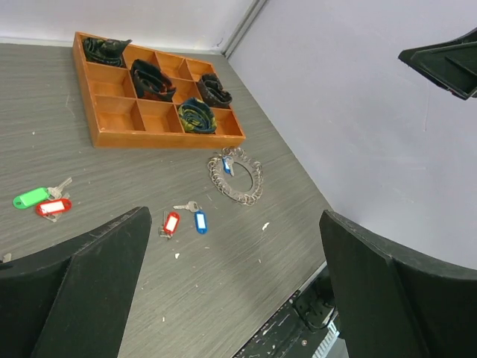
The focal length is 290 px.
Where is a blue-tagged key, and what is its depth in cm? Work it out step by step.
Location: (201, 220)
Endpoints: (199, 210), (202, 233)
Size in pixels = √((202 - 199)² + (233 - 210)²) = 23 px
Actual size ≈ 4.7 cm
Distance from the camera = focal length · actual size / size in pixels = 290 · 4.7 / 23 = 59.3 cm
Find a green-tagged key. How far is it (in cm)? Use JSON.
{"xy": [25, 201], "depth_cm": 42.7}
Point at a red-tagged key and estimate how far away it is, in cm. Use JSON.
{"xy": [47, 208], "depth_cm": 43.6}
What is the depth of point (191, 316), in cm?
47.8
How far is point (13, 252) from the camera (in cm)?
39.1
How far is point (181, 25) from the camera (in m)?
0.806
